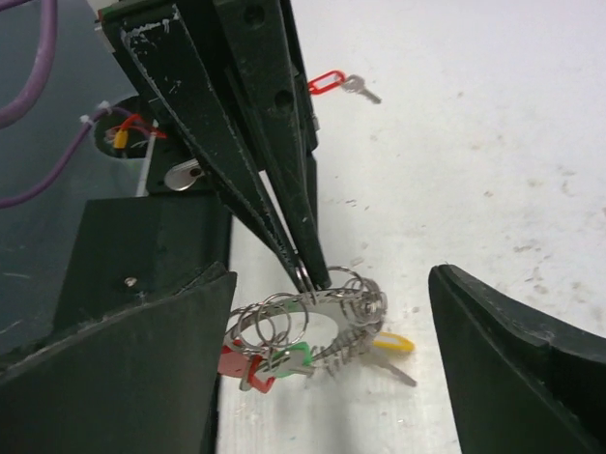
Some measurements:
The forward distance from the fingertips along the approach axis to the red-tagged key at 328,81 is 34.9 cm.
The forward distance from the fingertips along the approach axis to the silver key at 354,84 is 34.3 cm.
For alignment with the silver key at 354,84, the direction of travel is right.
